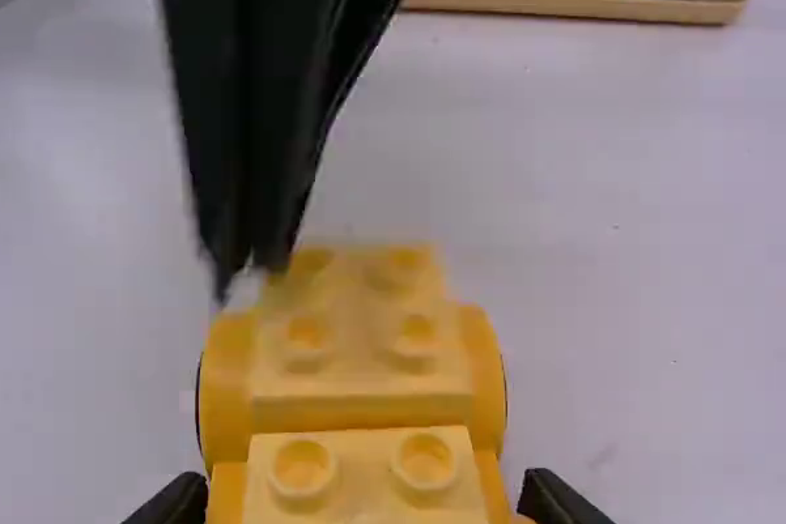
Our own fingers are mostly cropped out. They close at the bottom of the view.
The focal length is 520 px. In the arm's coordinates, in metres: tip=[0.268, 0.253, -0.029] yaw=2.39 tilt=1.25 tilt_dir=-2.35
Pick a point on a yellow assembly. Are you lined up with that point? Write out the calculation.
Yellow assembly: pixel (361, 400)
Spot straight below the gripper: (372, 501)
Offset right in the image ≈ -0.003 m
Offset up in the image ≈ 0.002 m
Image right, in the arm's axes = (cos(yaw), sin(yaw)) = (cos(2.39), sin(2.39)) = (-0.731, 0.683)
Image up, in the arm's axes = (-sin(yaw), cos(yaw)) = (-0.683, -0.731)
Move = offset right × image right + offset up × image up = -0.003 × (-0.731, 0.683) + 0.002 × (-0.683, -0.731) = (0.001, -0.004) m
Target = tip + move = (0.268, 0.253) + (0.001, -0.004) = (0.269, 0.249) m
Length of the move = √(0.001² + (-0.004)²) = 0.004 m
Lined up (within 0.02 m)? 0.004 < 0.02, so yes
